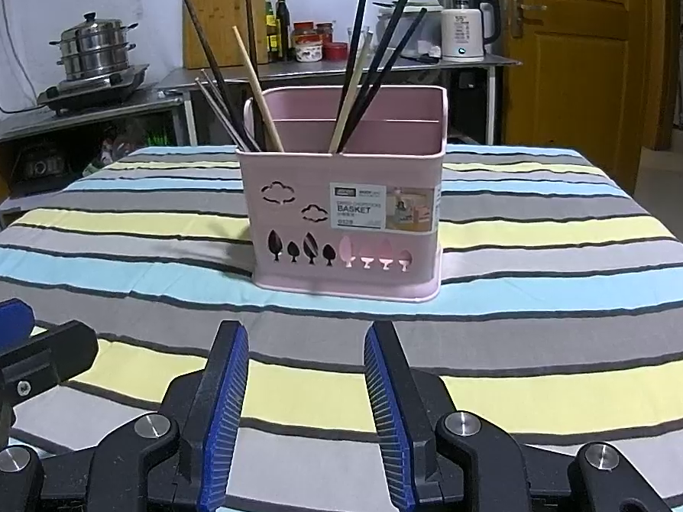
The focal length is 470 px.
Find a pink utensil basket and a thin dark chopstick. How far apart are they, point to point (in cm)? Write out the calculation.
Pink utensil basket: at (345, 224), depth ≈ 32.8 cm
Thin dark chopstick: at (375, 85), depth ≈ 31.8 cm
Difference across the image ≈ 9.9 cm
Depth difference = 32.8 − 31.8 = 1.0 cm
Total distance = √(difference across the image² + depth difference²) = √(9.9² + 1.0²) = 10.0 cm
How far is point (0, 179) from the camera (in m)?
1.385
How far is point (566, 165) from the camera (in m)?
0.566
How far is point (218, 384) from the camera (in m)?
0.093
